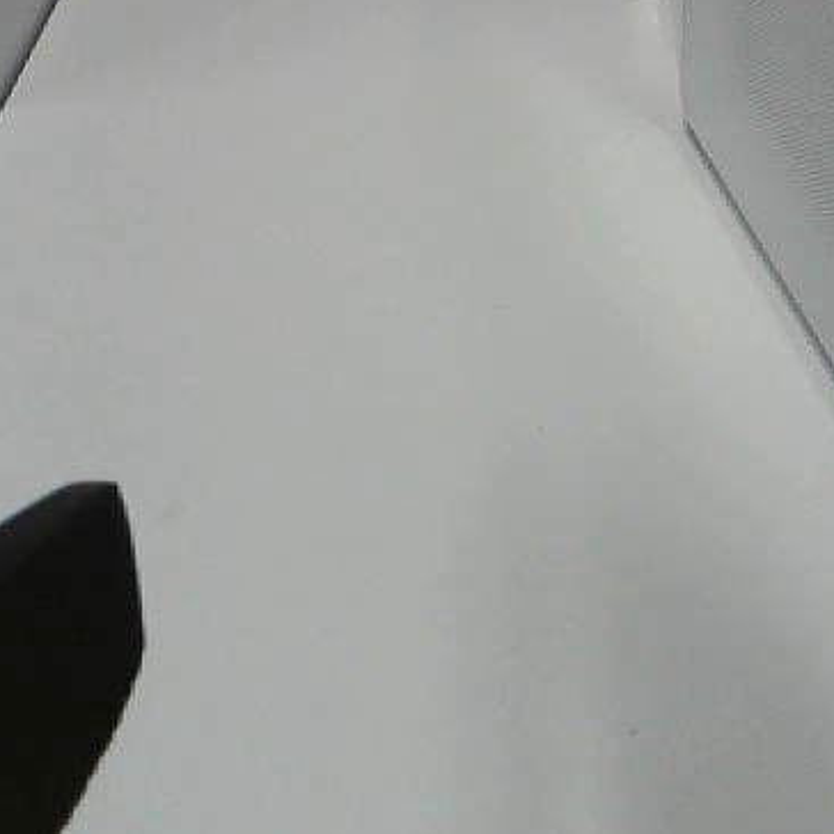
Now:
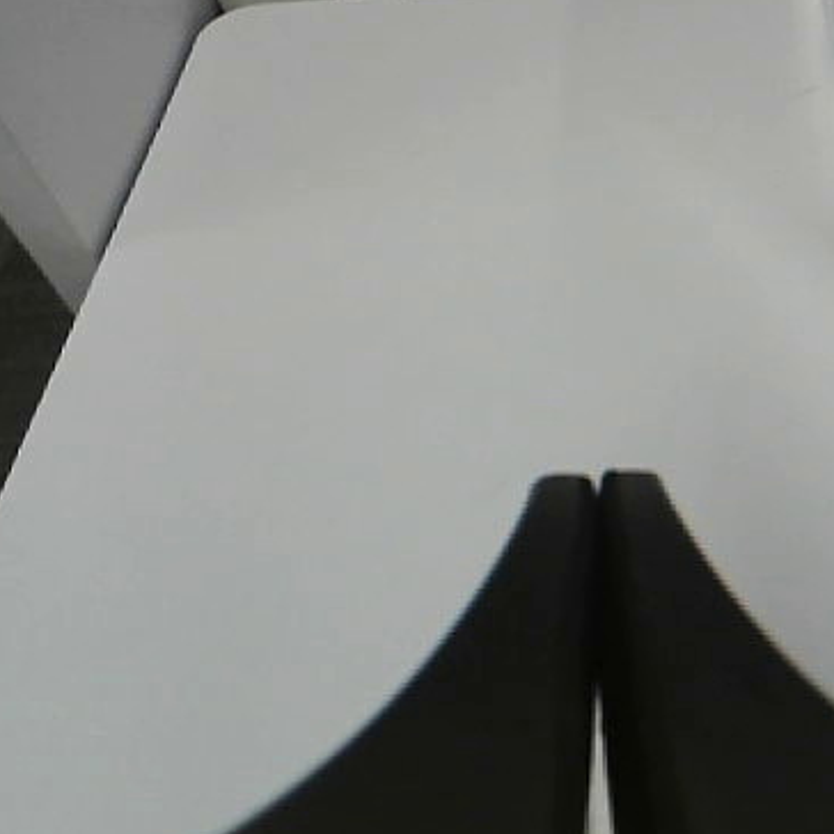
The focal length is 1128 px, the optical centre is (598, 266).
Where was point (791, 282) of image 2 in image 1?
[609, 140]
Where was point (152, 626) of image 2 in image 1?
[48, 391]
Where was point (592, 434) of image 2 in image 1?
[437, 249]
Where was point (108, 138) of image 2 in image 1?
[5, 17]
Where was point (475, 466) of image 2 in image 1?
[336, 273]
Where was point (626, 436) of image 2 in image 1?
[465, 250]
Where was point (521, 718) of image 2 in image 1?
on the gripper
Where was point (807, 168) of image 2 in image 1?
[627, 56]
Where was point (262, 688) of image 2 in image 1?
[147, 433]
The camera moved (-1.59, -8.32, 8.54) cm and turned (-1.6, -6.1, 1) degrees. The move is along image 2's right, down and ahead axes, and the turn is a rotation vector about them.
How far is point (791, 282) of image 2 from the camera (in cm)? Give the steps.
Same point in image 1: (609, 140)
Lens distortion: small
With the camera's turn undone = (609, 140) rotated by (1.6, 6.1, -1) degrees = (727, 106)
Disparity in y = 106 − 282 = -176 px
Pixels from centre = 106 − 266 = -160 px
Depth = (focal length × move down − pixels from centre × move ahead) / disparity = (1128 × (-8.32) − (-160) × 8.54) / (-176) = (-9384.96 − (-1366.4)) / (-176) = -8018.56 / (-176) = 45.6 cm
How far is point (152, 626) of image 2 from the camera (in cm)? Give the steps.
Same point in image 1: (48, 391)
Lens distortion: small
With the camera's turn undone = (48, 391) rotated by (1.6, 6.1, -1) degrees = (193, 362)
Disparity in y = 362 − 626 = -264 px
Pixels from centre = 362 − 266 = 96 px
Depth = (focal length × move down − pixels from centre × move ahead) / disparity = (1128 × (-8.32) − 96 × 8.54) / (-264) = (-9384.96 − 819.84) / (-264) = -10204.8 / (-264) = 38.7 cm
